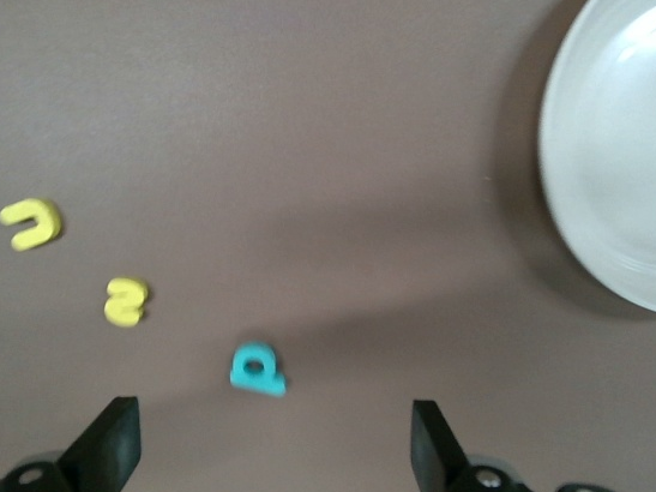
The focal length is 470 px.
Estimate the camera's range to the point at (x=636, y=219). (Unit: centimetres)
25.8 centimetres

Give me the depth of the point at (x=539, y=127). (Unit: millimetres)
250 millimetres

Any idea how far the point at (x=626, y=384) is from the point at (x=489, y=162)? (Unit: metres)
0.161 metres

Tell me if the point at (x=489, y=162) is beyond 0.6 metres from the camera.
No

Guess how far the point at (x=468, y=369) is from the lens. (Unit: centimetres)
27.5 centimetres

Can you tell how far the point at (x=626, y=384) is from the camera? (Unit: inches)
11.2 inches

